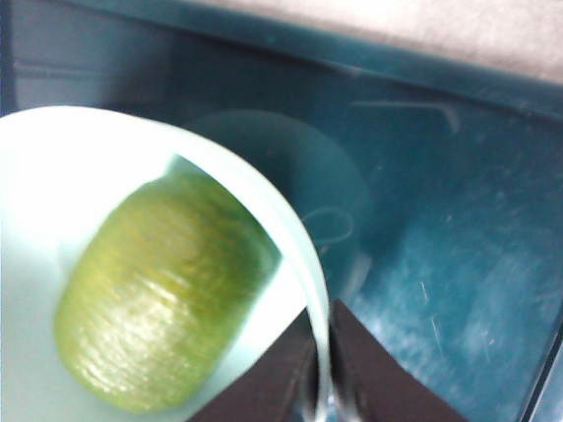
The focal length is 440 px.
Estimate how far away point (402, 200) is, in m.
0.152
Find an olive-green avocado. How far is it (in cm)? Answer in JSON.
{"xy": [162, 294], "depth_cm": 12.0}
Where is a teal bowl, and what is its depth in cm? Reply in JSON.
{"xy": [58, 172], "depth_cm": 13.1}
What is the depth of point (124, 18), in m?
0.155
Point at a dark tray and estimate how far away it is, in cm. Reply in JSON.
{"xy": [472, 220], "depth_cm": 14.9}
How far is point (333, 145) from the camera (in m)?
0.152
